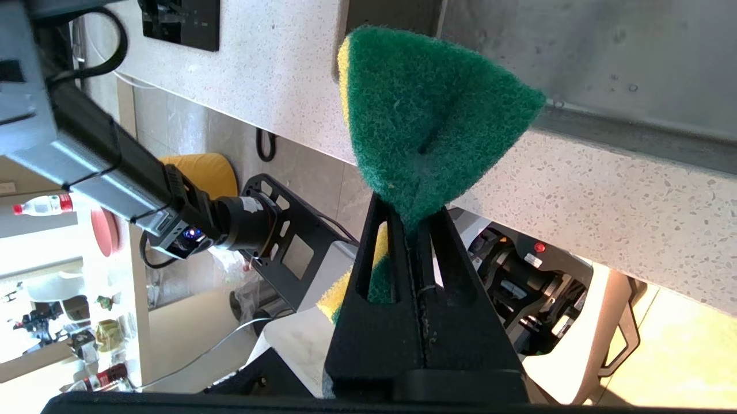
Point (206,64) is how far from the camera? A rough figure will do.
69 cm
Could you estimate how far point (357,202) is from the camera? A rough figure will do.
172 cm
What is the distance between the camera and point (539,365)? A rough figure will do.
102 cm
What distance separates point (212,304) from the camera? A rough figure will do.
210 cm
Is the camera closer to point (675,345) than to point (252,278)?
yep
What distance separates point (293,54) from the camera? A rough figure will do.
54 cm
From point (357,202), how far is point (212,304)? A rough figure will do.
108 cm
